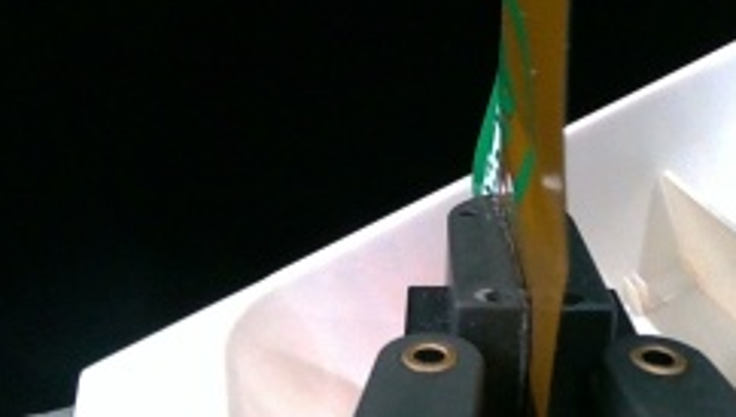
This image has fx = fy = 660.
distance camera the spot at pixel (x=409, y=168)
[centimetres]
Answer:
100.2 cm or so.
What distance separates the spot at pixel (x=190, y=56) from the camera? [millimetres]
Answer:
865 mm.
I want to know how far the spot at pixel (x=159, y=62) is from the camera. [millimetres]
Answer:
Around 865 mm.
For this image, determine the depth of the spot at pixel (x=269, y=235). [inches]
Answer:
I'd estimate 41.0 in.
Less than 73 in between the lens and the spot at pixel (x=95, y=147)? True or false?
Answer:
true
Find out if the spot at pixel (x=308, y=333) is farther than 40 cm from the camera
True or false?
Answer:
false
